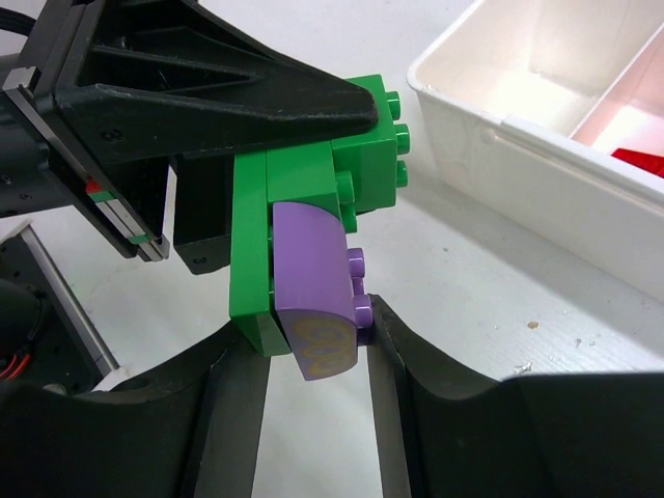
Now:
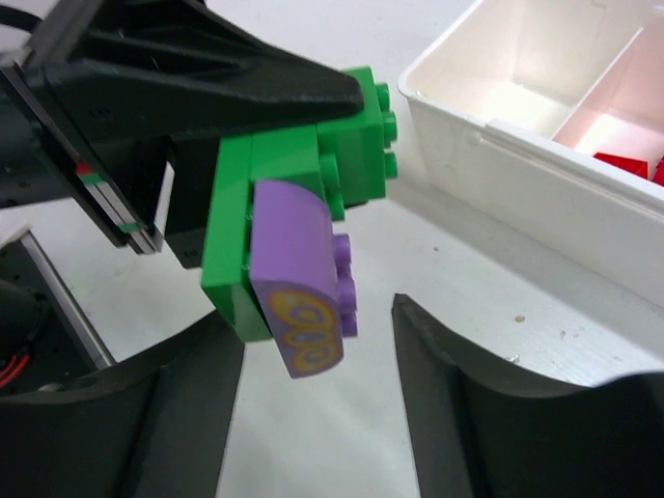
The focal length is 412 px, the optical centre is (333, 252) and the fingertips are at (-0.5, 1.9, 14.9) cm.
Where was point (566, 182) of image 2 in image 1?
[586, 184]
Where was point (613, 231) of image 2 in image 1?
[633, 236]
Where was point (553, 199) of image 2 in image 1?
[570, 201]
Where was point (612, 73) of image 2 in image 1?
[639, 62]
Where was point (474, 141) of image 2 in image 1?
[488, 139]
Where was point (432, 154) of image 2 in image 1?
[442, 150]
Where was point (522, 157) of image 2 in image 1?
[539, 156]
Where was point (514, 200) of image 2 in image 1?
[528, 200]
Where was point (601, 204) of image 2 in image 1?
[620, 206]
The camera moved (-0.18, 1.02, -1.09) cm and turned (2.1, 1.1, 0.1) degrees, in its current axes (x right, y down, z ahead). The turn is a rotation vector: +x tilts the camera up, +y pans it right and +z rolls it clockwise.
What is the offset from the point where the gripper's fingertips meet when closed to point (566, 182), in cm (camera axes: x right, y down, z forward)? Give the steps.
Match in image 1: (586, 184)
Lens distortion: small
With the camera's turn undone = (586, 184) rotated by (-2.1, -1.1, -0.1) degrees = (574, 200)
Shift in y = 200 - 182 = 18 px
Pixels from centre = 200 - 252 = -52 px
Depth = (focal length * move down - pixels from centre * move ahead) / shift = (412 * 1.02 - (-52) * (-1.09)) / 18 = (420.24 - 56.68) / 18 = 363.56 / 18 = 20.2 cm
Right of the camera ~ 11.6 cm
Down from the camera ~ -3.5 cm
Offset = (right, down, depth) - fingertips = (11.6, -3.5, 20.2) - (-0.5, 1.9, 14.9) = (12.1, -5.4, 5.3) cm
Is that point where the fingertips would close? no
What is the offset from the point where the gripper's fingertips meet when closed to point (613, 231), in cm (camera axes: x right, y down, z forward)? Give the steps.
Match in image 1: (633, 236)
Lens distortion: small
With the camera's turn undone = (633, 236) rotated by (-2.1, -1.1, -0.1) degrees = (621, 251)
Shift in y = 251 - 231 = 20 px
Pixels from centre = 251 - 252 = -1 px
Depth = (focal length * move down - pixels from centre * move ahead) / shift = (412 * 1.02 - (-1) * (-1.09)) / 20 = (420.24 - 1.09) / 20 = 419.15 / 20 = 21.0 cm
Right of the camera ~ 14.5 cm
Down from the camera ~ -1.0 cm
Offset = (right, down, depth) - fingertips = (14.5, -1.0, 21.0) - (-0.5, 1.9, 14.9) = (15.0, -2.9, 6.1) cm
Is that point where the fingertips would close? no
